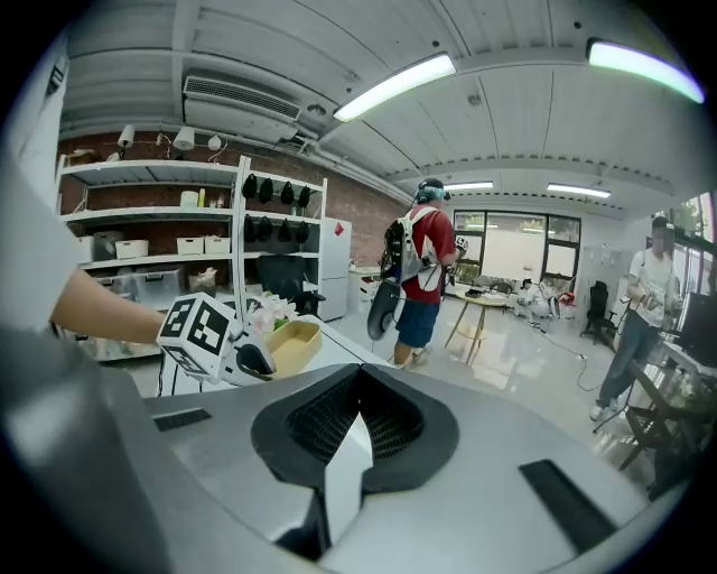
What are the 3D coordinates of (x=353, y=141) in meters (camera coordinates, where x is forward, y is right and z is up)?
(2.478, -0.115, 2.473)

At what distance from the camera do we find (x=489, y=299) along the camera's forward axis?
1.660 metres

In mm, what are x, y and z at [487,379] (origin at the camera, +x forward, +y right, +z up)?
(1476, 1431, -1087)

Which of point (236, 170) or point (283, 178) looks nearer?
point (236, 170)

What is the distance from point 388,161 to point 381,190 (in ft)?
2.425

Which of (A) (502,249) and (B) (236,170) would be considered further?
(A) (502,249)

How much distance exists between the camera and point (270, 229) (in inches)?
65.69

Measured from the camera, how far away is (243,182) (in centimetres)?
141.5

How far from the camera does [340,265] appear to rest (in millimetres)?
2632

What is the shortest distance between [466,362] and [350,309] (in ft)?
7.188

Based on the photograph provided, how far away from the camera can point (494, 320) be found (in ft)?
10.400

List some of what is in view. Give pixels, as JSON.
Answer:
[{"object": "container", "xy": [288, 340]}]

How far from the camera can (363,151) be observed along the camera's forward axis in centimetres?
281.7

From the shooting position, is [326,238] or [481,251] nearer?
[326,238]

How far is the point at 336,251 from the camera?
251.9 centimetres

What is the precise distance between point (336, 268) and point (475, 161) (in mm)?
3266

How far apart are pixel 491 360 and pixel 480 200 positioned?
4.443m

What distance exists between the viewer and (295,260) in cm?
191.6
